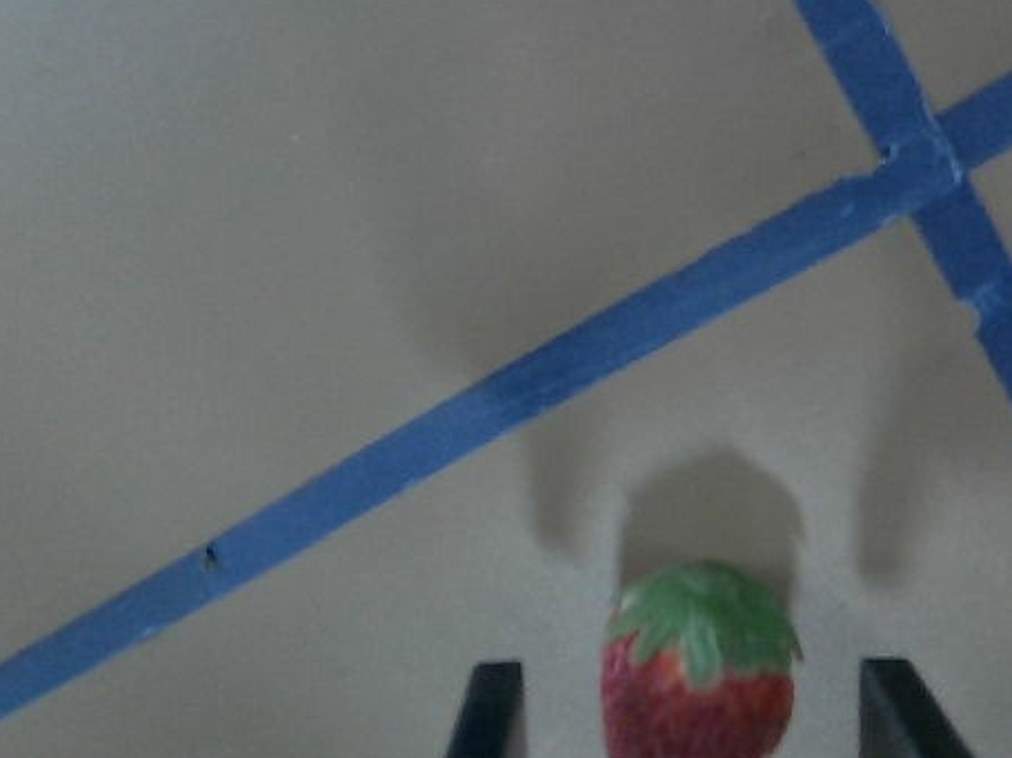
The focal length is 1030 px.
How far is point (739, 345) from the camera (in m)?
0.164
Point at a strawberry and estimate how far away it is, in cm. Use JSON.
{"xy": [701, 641], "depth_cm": 15.7}
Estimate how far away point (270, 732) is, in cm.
19.4
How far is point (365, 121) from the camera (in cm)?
16.1
